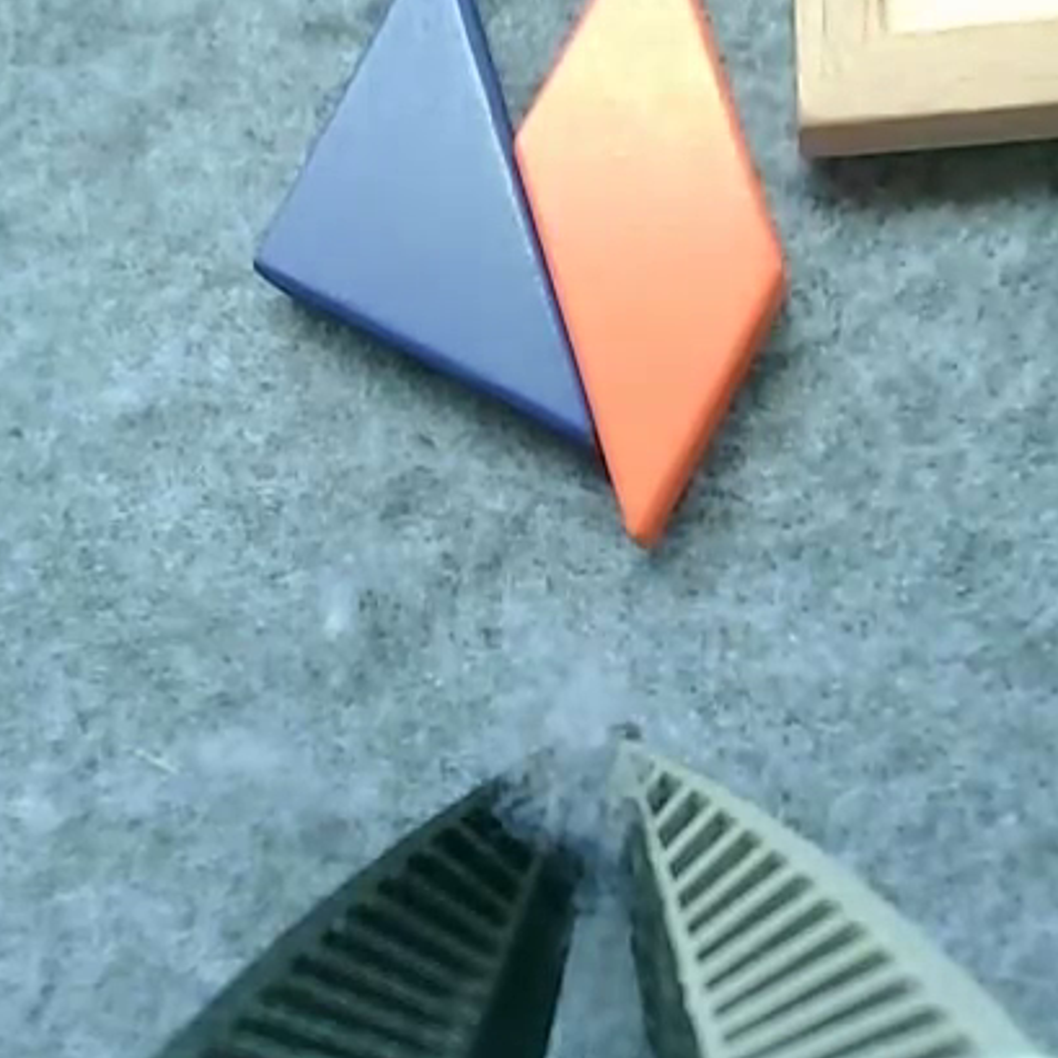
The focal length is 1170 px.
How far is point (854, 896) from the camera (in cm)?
9.8
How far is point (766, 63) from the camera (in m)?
0.141
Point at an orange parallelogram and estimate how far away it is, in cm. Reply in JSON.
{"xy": [642, 190], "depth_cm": 13.2}
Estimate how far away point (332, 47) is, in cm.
15.1
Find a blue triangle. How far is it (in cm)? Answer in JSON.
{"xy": [402, 234], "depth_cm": 13.7}
